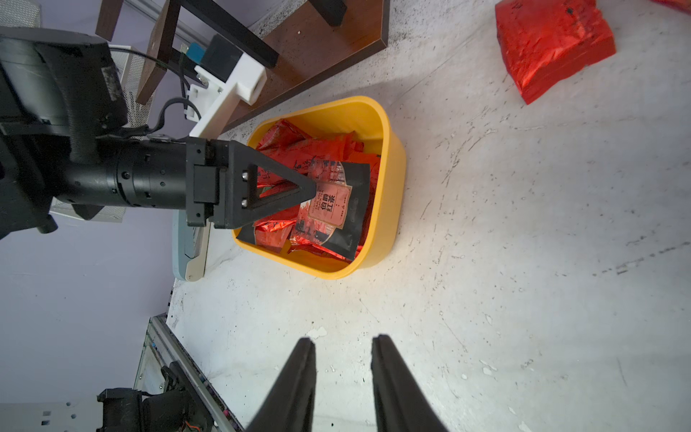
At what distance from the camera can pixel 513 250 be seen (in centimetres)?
18.9

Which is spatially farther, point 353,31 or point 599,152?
point 353,31

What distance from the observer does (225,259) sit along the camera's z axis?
1.551 feet

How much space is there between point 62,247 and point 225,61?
0.64 meters

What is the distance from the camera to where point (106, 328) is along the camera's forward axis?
607 millimetres

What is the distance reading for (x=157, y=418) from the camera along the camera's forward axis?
409 millimetres

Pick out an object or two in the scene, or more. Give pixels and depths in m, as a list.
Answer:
- table (486, 262): 0.199 m
- tea bags (284, 142): 0.316 m
- storage box (392, 194): 0.223 m

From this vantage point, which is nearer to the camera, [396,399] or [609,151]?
[396,399]

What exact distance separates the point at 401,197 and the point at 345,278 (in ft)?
0.36

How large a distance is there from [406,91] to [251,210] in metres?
0.21

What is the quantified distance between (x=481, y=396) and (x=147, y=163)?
314 mm

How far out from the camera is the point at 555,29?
172 millimetres

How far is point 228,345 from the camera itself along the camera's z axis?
41.4 cm

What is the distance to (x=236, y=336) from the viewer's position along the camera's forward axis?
1.323ft

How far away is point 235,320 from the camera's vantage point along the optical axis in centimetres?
41.4

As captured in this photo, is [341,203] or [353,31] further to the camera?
[353,31]

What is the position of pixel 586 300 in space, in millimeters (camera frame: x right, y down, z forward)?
(162, 55, 160)

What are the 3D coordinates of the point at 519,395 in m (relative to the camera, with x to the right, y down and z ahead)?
(0.127, 0.123, 0.173)
